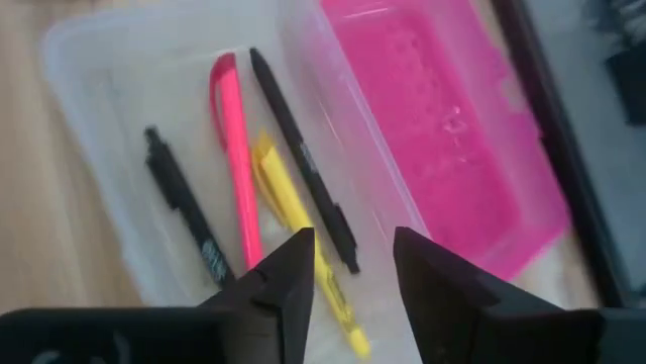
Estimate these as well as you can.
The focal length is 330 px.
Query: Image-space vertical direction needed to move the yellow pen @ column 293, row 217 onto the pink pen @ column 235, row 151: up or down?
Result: up
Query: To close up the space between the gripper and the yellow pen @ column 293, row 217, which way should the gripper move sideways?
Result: left
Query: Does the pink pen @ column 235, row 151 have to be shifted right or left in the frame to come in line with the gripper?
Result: right
